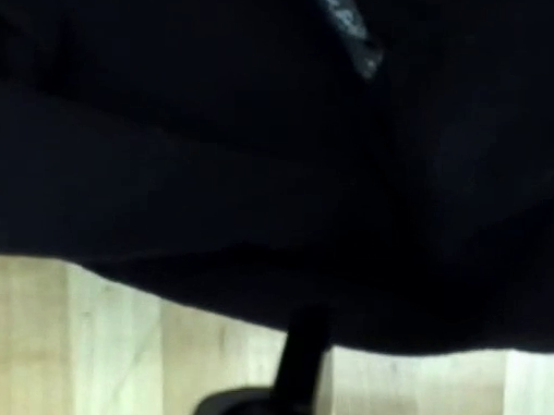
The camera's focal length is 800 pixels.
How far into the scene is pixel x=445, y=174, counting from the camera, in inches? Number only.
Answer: 7.1
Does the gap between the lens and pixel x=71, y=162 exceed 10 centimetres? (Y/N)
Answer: Y
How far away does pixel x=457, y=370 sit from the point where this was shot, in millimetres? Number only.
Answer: 243
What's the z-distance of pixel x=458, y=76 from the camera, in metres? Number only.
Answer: 0.178
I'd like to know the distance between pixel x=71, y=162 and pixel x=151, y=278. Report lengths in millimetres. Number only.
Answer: 38
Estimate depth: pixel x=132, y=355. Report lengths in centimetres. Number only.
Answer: 25.0
